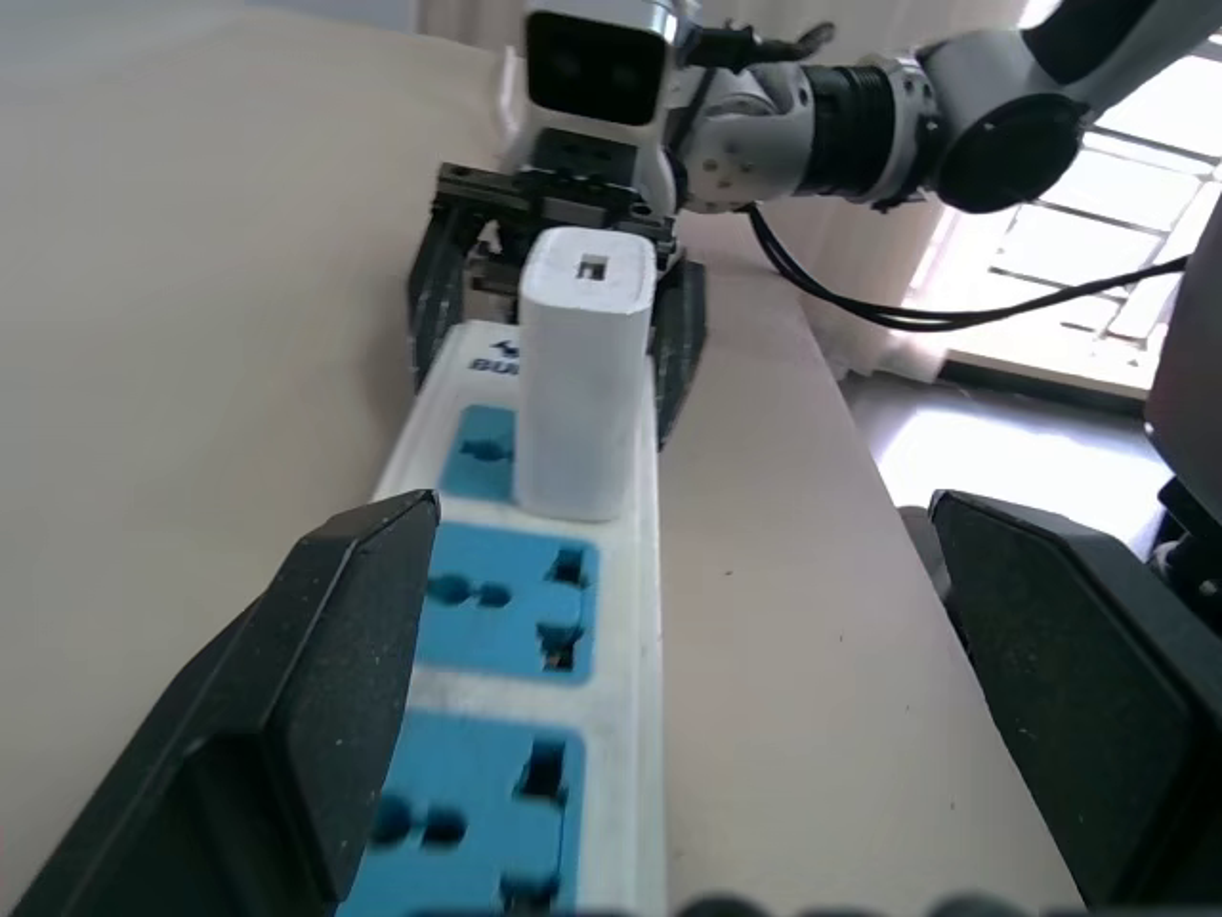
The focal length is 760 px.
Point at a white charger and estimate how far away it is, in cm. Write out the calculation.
Pixel: (587, 277)
Opposite edges: (567, 517), (592, 230)
Size in the image = √((592 - 567)² + (517 - 230)²) = 288 px
Real size ≈ 6.2 cm
Distance = focal length · real size / size in the image = 760 · 6.2 / 288 = 16.4 cm
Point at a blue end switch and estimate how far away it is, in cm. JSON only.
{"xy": [510, 600], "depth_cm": 13.4}
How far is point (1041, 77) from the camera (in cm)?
30.1
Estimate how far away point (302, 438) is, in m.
0.216
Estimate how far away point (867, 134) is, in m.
0.314
